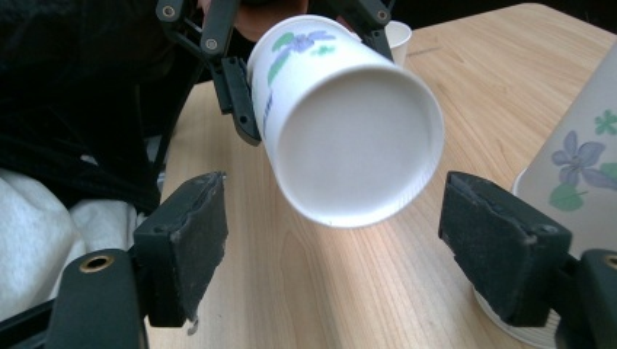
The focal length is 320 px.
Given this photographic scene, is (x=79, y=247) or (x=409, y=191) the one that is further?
(x=79, y=247)

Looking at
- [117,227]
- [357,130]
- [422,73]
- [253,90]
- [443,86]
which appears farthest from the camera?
[422,73]

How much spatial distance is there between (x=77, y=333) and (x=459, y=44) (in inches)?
21.02

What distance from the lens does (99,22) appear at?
255 millimetres

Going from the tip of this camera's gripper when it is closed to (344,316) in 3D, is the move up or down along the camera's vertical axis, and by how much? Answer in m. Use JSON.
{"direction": "down", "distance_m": 0.095}

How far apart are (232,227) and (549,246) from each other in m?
0.265

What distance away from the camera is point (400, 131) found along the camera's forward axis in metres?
0.109

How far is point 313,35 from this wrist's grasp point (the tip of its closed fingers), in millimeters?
58

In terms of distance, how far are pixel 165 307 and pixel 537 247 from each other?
0.080 meters

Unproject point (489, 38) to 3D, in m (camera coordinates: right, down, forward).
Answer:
(0.266, -0.199, 0.460)

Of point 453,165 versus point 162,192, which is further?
point 162,192

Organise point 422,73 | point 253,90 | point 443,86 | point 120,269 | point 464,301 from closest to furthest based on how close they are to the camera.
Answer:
1. point 120,269
2. point 253,90
3. point 464,301
4. point 443,86
5. point 422,73

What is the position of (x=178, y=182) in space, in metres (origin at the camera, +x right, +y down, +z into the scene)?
(-0.145, 0.009, 0.353)

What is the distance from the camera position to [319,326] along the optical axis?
0.734 feet

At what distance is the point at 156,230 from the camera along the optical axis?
0.067m

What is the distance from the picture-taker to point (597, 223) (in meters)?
0.119

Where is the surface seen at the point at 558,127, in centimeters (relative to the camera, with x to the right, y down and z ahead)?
(10.6, -2.0, 13.3)

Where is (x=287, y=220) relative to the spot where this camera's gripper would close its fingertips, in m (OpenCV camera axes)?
(-0.028, 0.036, 0.180)

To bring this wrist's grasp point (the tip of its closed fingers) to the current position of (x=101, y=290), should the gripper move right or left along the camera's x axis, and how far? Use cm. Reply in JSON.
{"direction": "left", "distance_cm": 4.6}

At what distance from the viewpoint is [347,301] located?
0.233m

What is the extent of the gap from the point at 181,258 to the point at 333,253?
205 millimetres

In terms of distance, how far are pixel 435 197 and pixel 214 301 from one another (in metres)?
0.208

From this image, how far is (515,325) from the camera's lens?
7.1 centimetres

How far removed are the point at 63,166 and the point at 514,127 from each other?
0.449 m

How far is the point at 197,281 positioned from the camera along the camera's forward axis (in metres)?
0.077

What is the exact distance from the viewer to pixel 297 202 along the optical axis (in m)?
0.110

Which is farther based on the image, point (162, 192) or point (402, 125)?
point (162, 192)
